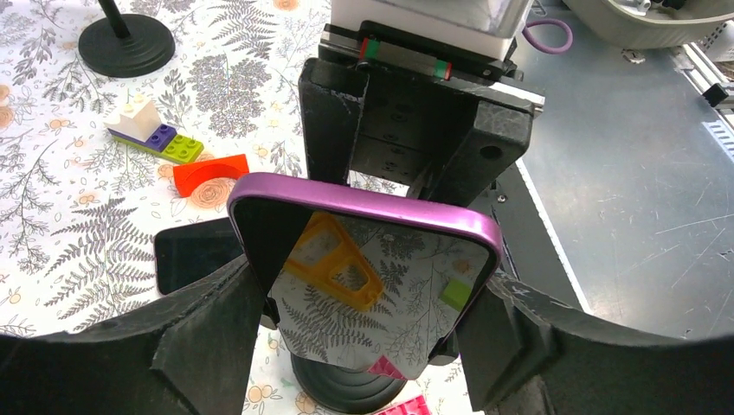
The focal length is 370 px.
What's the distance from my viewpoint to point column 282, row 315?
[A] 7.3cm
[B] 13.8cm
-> B
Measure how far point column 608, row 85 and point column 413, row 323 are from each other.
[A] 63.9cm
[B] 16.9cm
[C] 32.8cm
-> A
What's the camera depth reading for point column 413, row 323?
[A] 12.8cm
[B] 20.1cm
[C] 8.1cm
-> A
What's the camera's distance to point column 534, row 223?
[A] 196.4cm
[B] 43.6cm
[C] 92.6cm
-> B
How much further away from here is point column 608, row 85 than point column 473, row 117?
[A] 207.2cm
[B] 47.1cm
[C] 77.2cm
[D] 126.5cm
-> B
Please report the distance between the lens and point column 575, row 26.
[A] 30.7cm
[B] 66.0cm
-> B
